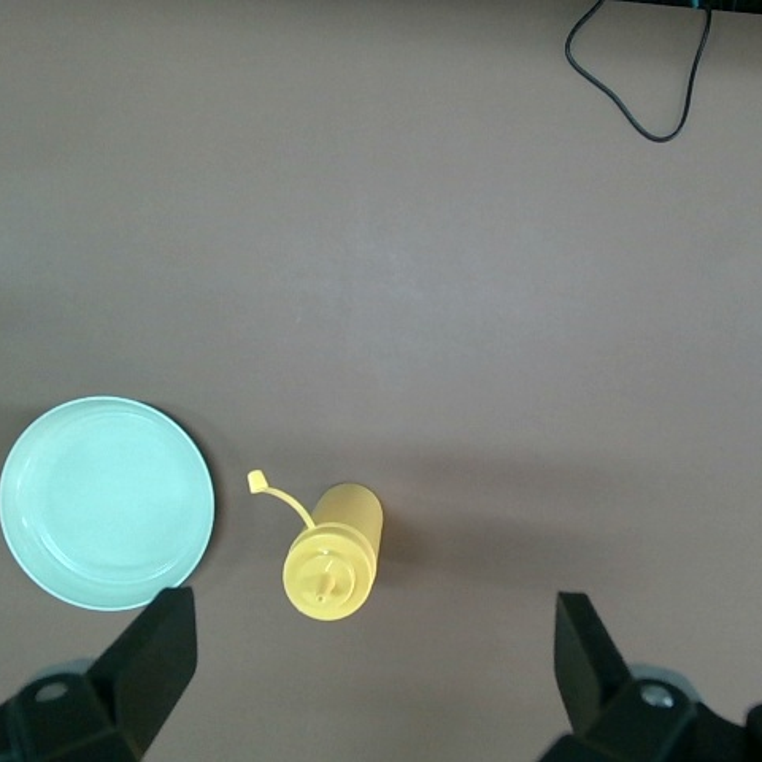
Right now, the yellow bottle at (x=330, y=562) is 25.9 cm from the gripper tips.
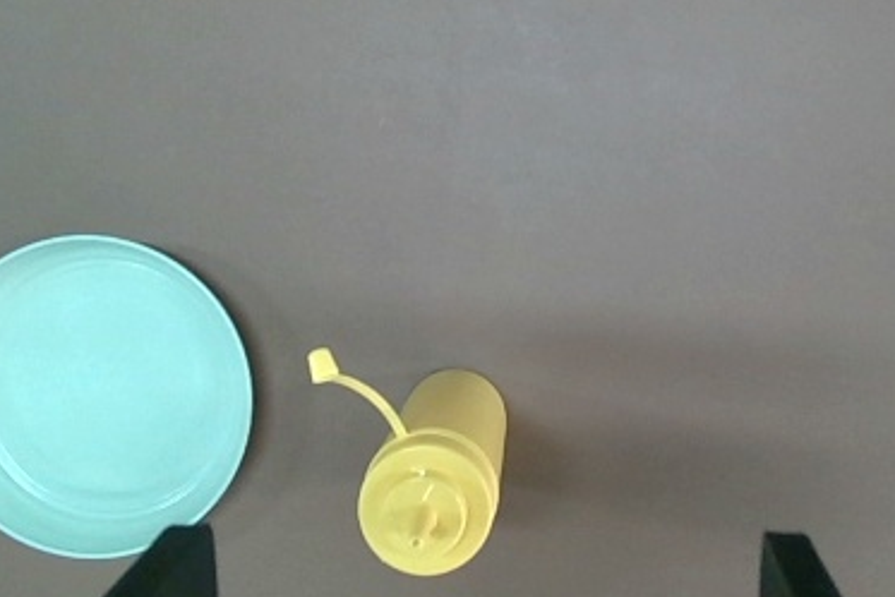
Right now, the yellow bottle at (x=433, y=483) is 25.8 cm from the gripper tips.
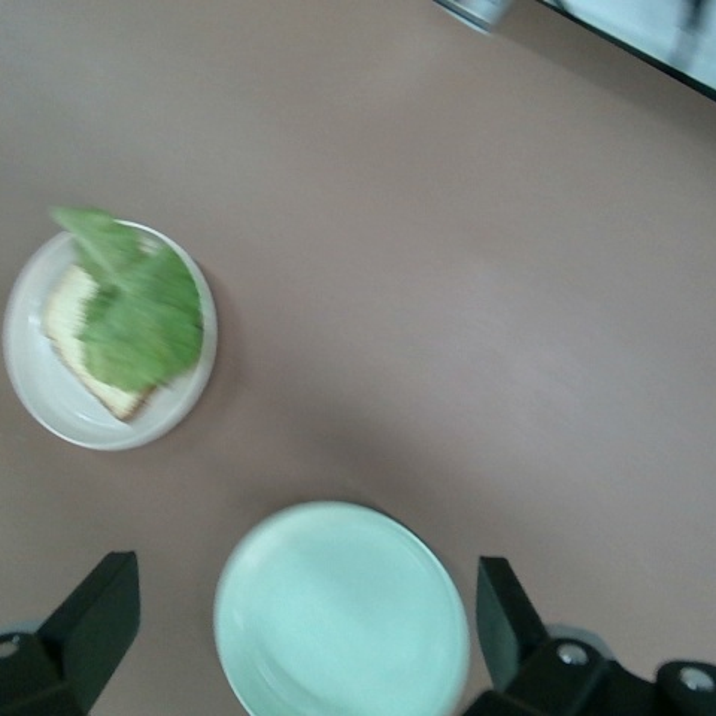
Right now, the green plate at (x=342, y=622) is 33.9 cm from the gripper tips.
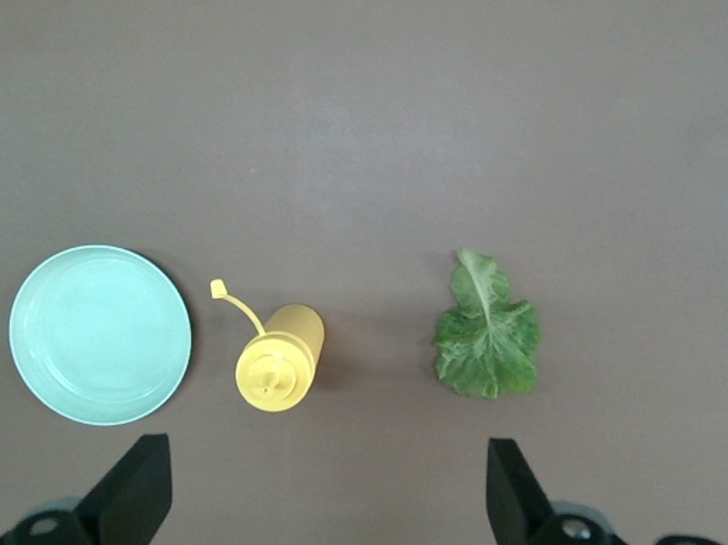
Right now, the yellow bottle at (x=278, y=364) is 27.8 cm from the gripper tips.
